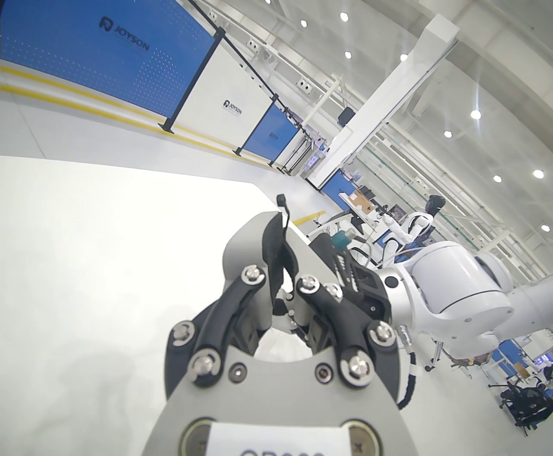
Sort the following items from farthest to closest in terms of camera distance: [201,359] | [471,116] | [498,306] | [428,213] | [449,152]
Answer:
1. [449,152]
2. [471,116]
3. [428,213]
4. [498,306]
5. [201,359]

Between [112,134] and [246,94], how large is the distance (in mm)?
1785

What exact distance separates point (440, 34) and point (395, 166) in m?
3.18

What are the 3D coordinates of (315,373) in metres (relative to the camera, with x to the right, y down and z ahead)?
(0.010, 0.043, 0.059)

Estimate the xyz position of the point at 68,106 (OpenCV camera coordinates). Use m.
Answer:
(-1.660, -0.948, 1.466)

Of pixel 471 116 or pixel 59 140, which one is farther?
pixel 471 116

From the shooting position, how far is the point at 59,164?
29.7 cm

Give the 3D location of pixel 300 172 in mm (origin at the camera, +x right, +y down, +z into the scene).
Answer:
(540, -1591, 5964)

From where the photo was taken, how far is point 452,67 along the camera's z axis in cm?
321.3

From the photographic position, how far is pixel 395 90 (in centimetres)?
348.1

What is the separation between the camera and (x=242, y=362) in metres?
0.06

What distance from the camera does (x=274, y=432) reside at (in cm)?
4.7

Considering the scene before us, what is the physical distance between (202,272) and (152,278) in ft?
0.28

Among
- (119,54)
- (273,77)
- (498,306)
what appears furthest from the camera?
(273,77)

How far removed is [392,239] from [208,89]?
292.0 cm

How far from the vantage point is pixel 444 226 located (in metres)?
5.05

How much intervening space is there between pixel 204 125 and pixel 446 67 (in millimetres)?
4183

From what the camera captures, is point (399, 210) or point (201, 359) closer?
point (201, 359)

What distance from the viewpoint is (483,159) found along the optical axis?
4.09 m

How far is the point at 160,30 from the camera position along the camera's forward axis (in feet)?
5.01

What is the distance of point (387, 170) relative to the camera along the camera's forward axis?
5508mm

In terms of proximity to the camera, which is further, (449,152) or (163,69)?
(449,152)

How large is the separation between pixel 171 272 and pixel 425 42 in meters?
4.30
